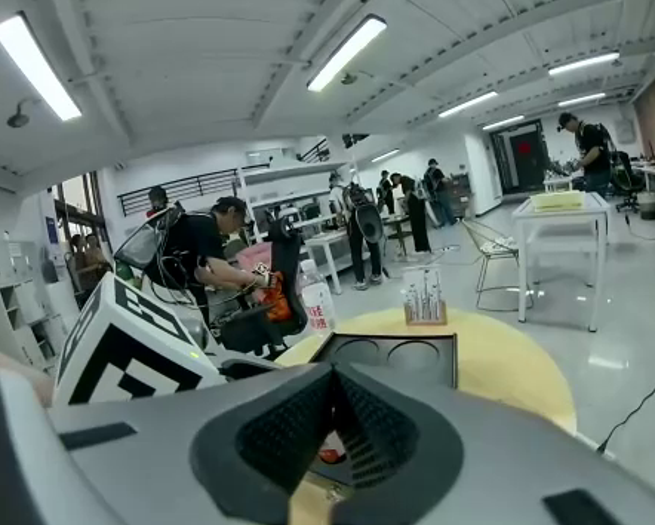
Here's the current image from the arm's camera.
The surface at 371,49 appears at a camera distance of 2.01 m.
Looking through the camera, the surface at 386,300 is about 2.34 m away.
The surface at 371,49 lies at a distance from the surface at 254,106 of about 1.77 m.
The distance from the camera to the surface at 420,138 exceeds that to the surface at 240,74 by 2.55 m.
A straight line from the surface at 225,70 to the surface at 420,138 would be 4.33 m long.
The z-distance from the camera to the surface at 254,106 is 2.78 m.
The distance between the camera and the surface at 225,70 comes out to 1.86 m.
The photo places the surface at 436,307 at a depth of 0.49 m.
